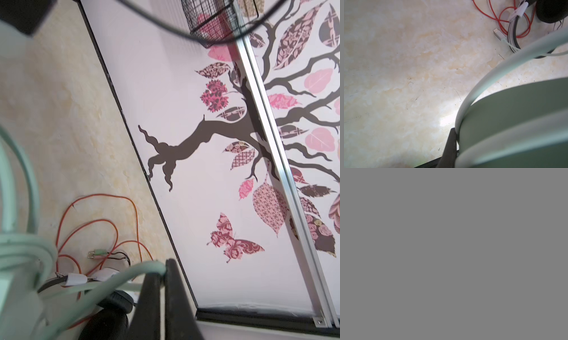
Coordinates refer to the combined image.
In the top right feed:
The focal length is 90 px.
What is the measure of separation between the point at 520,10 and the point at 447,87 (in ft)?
0.929

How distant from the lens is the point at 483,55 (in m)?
0.296

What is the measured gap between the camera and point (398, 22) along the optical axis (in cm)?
26.3

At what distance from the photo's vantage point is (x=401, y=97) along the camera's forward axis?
0.277 meters

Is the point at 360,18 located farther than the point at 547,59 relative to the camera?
No

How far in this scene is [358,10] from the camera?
250 millimetres

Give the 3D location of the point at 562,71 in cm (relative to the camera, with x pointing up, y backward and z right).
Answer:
(4.2, -33.4, 39.2)

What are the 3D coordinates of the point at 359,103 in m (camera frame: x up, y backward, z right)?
(-0.049, -0.266, -0.263)

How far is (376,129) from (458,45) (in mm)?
326

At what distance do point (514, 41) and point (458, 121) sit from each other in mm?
288

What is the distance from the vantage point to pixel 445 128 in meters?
0.297

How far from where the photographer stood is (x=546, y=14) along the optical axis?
11.12 inches

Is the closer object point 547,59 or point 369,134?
point 369,134

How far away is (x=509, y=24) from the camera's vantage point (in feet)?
0.977

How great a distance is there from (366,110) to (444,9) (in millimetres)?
351

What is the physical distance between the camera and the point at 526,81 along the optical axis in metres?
0.320

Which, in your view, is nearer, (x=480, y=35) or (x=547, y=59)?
(x=480, y=35)

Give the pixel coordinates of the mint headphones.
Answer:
(526, 101)
